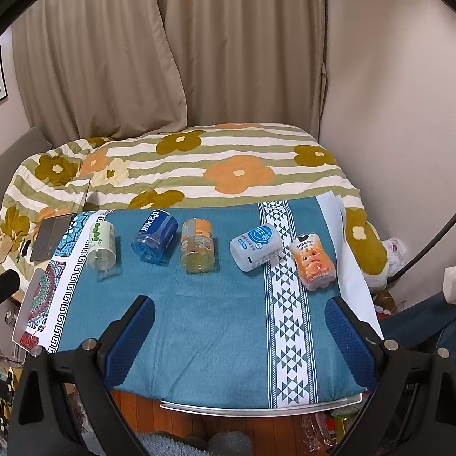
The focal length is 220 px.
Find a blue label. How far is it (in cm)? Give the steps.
Location: (261, 235)
Endpoints: (248, 235), (271, 235)
Span in pixels = 271 - 248 = 23 px
Real span ~ 3.8 cm
Distance = focal length * real span / span in pixels = 220 * 3.8 / 23 = 36.3 cm
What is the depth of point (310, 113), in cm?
125.2
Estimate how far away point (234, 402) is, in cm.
23.6
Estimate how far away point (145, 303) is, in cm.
9.8
